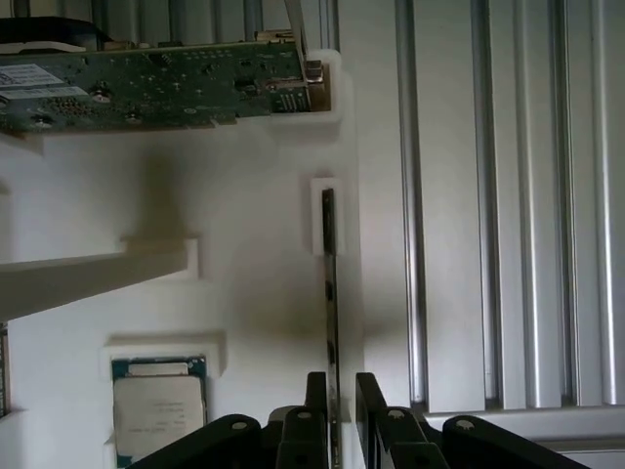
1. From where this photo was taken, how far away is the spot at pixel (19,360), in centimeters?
19.1 cm
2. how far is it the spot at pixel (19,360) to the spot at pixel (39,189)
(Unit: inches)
3.4 in
